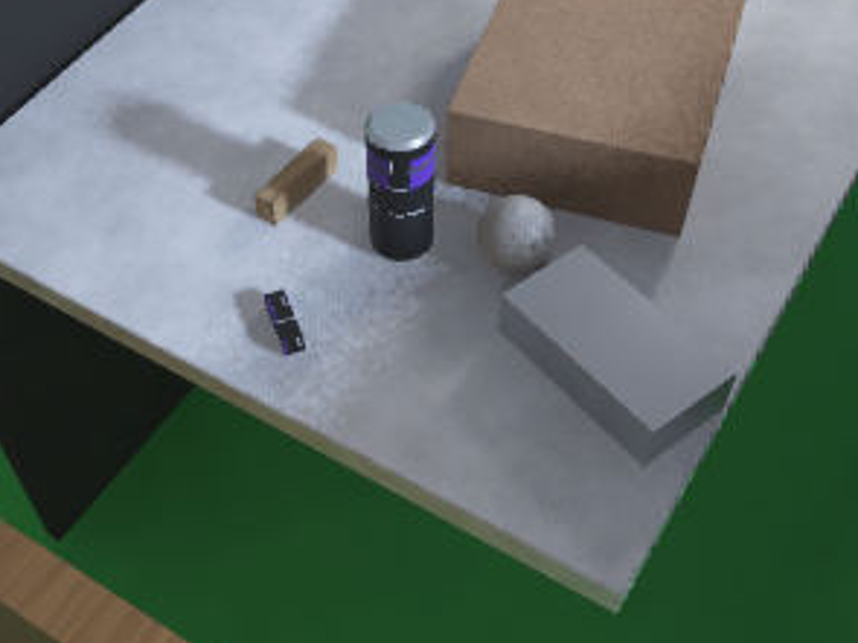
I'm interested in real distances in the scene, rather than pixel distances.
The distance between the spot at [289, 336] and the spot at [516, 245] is 7.5 inches.
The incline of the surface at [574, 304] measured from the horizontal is 0°.
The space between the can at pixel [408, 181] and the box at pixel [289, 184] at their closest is 2.8 inches.
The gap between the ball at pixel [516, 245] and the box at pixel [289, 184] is 6.0 inches.
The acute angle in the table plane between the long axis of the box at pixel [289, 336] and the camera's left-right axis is 69°.
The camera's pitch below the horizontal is 52°.
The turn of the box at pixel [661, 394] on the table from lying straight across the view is 51°.
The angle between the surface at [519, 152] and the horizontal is 90°.
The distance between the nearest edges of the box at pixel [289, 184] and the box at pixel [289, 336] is 3.3 inches.
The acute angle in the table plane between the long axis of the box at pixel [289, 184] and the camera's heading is 35°.
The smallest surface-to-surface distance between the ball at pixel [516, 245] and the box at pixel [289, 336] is 6.2 inches.
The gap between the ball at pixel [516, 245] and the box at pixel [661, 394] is 0.6 inches.
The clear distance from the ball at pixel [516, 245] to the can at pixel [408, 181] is 1.5 inches.
